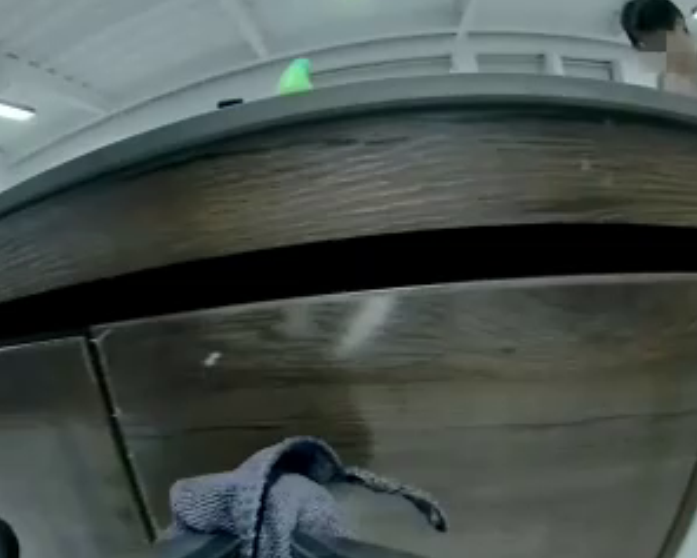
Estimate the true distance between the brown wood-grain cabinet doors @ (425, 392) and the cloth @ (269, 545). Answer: The estimated distance from the cloth @ (269, 545) to the brown wood-grain cabinet doors @ (425, 392) is 109 mm.
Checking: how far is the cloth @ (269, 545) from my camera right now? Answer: The cloth @ (269, 545) sits 79 mm from the camera.
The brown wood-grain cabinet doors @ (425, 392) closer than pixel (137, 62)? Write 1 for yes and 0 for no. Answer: 1
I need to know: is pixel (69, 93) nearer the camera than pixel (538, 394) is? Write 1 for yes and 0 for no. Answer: 0
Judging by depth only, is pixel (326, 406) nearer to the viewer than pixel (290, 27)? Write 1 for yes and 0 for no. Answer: 1
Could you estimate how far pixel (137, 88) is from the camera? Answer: Along the camera's viewing axis, pixel (137, 88) is 3379 mm out.
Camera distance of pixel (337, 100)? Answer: The estimated depth of pixel (337, 100) from the camera is 158 mm.
